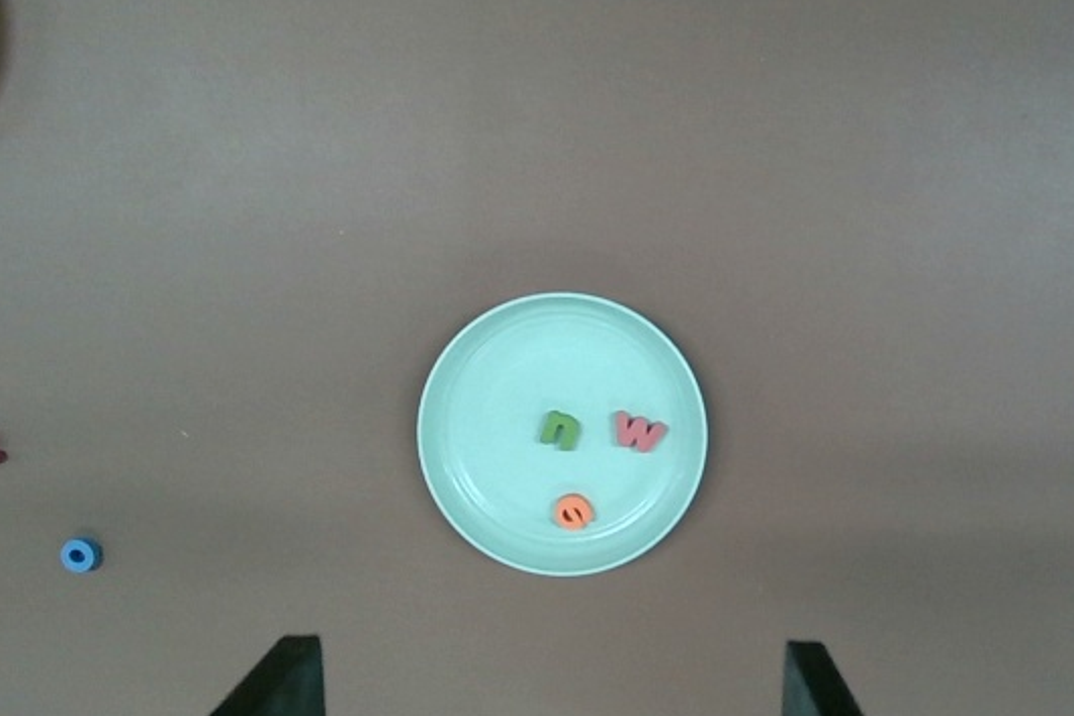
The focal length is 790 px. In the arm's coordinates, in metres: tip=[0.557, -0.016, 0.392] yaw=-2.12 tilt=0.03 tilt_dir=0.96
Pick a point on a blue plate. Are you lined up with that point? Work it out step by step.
Blue plate: at (573, 354)
Where the gripper would land: (607, 394)
Offset right in the image ≈ -0.024 m
Offset up in the image ≈ 0.029 m
Image right, in the arm's axes = (cos(yaw), sin(yaw)) = (cos(-2.12), sin(-2.12)) = (-0.522, -0.853)
Image up, in the arm's axes = (-sin(yaw), cos(yaw)) = (0.853, -0.522)
Move = offset right × image right + offset up × image up = -0.024 × (-0.522, -0.853) + 0.029 × (0.853, -0.522) = (0.037, 0.005) m
New position = tip + move = (0.557, -0.016) + (0.037, 0.005) = (0.594, -0.011) m
Distance to move = √(0.037² + 0.005²) = 0.037 m
Lined up (within 0.02 m)? 0.037 ≥ 0.02, so no
